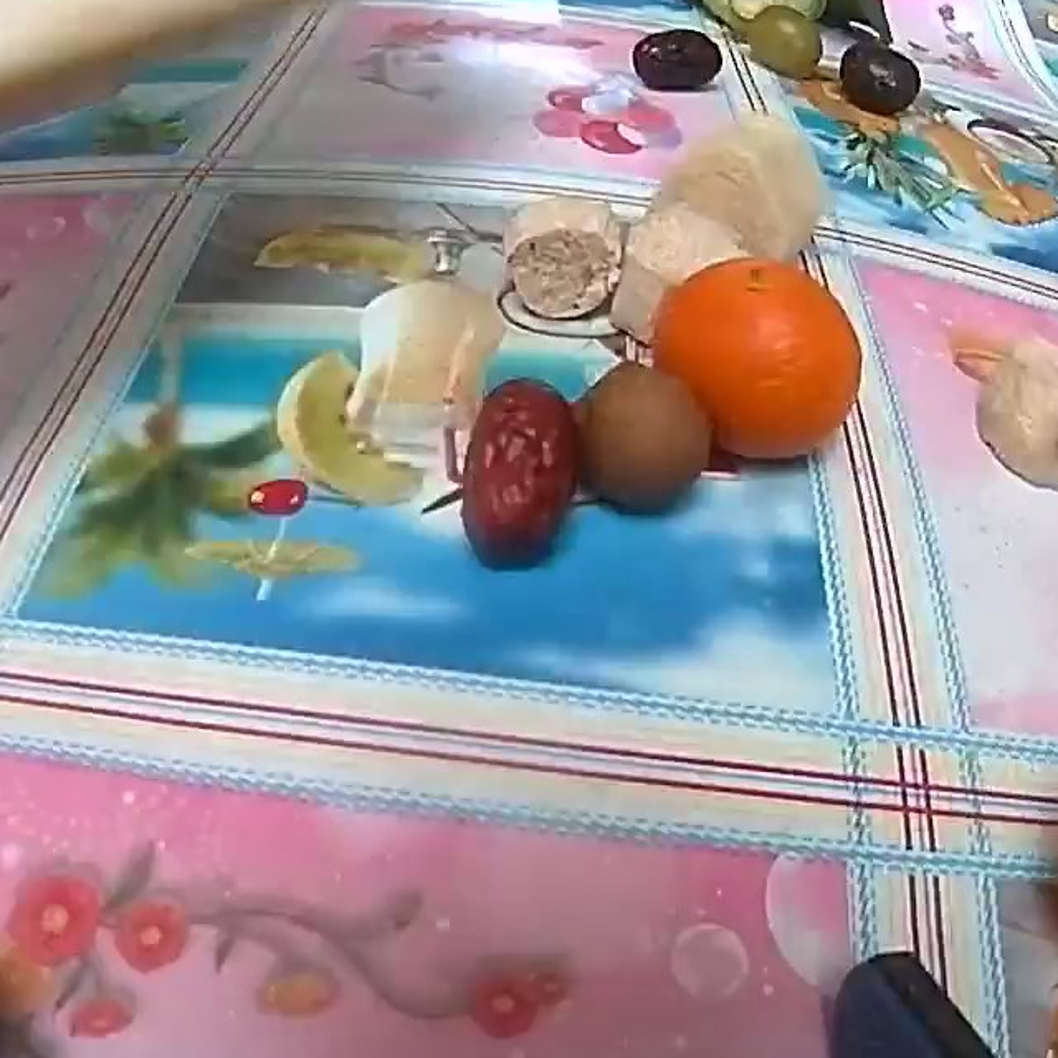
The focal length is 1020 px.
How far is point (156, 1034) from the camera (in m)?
0.109
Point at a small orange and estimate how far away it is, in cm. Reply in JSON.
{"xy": [757, 338], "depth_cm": 14.5}
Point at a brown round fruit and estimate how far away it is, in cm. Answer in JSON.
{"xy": [648, 442], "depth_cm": 14.5}
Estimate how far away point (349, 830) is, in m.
0.125
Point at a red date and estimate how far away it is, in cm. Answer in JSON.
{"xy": [519, 473], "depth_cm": 14.3}
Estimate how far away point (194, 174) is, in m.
0.223
